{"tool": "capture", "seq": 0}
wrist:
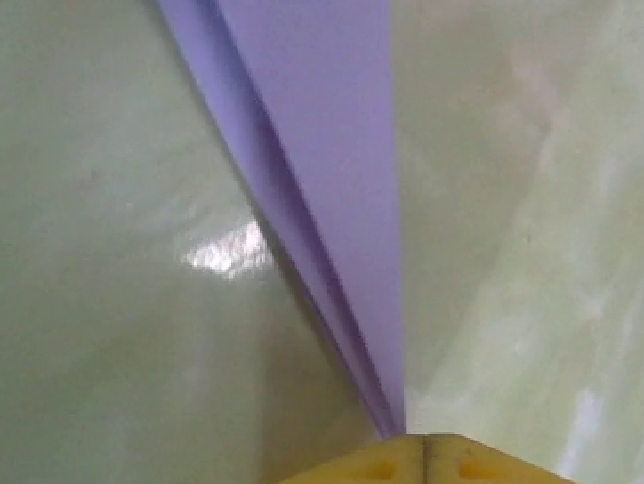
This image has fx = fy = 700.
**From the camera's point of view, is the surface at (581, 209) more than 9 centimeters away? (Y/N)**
Y

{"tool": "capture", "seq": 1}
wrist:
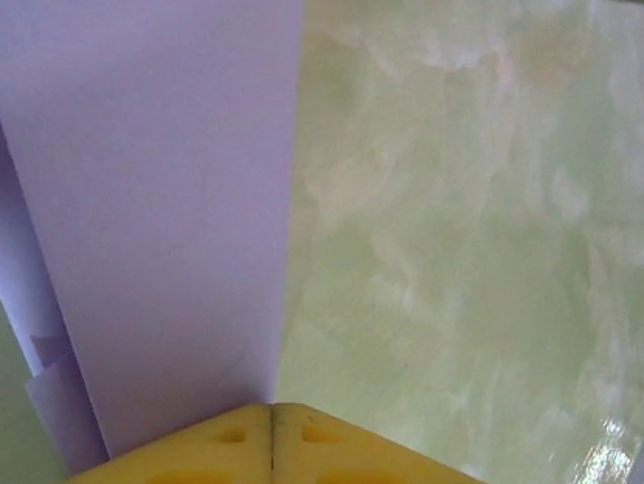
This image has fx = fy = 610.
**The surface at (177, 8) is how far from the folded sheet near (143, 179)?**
around 2.0 centimeters

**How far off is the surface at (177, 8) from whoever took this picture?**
around 6.6 centimeters

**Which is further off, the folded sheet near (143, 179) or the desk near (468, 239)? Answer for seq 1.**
the desk

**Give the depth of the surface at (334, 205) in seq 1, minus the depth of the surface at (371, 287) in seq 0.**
2.1 centimeters

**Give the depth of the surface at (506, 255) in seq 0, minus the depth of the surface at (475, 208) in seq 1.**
-4.1 centimeters

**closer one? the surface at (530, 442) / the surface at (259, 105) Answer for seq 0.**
the surface at (259, 105)

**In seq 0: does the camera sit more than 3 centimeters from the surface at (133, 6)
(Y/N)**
Y

